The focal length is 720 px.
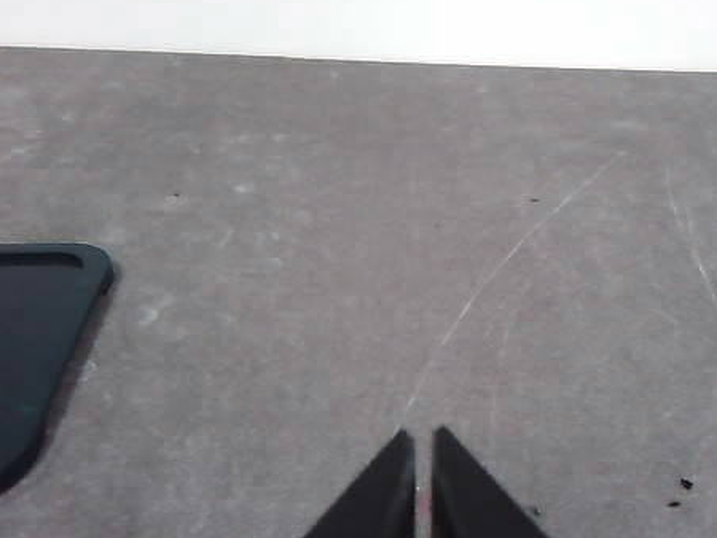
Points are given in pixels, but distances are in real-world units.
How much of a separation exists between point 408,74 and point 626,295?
373 millimetres

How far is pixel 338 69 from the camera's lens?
0.680 m

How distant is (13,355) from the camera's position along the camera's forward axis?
316 millimetres

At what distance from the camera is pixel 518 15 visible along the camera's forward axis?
681mm

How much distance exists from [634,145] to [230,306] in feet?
1.168

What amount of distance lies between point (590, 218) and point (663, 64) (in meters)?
0.354

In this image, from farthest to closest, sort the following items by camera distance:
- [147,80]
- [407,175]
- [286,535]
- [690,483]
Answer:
1. [147,80]
2. [407,175]
3. [690,483]
4. [286,535]

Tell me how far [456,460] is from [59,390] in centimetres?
24.1

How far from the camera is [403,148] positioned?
52.8 centimetres

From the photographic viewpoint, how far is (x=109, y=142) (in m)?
0.515

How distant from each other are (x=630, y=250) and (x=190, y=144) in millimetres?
306

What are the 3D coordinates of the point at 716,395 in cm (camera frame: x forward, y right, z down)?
(30.8, 15.9, 5.6)

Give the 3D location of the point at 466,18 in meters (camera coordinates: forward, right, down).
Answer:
(0.682, 0.102, -0.239)

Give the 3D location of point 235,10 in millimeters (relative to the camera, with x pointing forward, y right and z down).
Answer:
(677, -112, -237)

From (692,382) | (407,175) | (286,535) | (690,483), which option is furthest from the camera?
(407,175)

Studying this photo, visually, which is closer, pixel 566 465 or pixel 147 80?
pixel 566 465

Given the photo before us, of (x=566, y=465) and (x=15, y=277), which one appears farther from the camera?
(x=15, y=277)

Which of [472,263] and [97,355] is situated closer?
[97,355]

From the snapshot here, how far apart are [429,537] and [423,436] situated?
1.83 inches

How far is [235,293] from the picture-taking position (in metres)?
0.366

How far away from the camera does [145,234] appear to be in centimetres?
41.1

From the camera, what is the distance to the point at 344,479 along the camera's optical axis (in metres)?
0.266

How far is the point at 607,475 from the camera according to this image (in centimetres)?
26.9
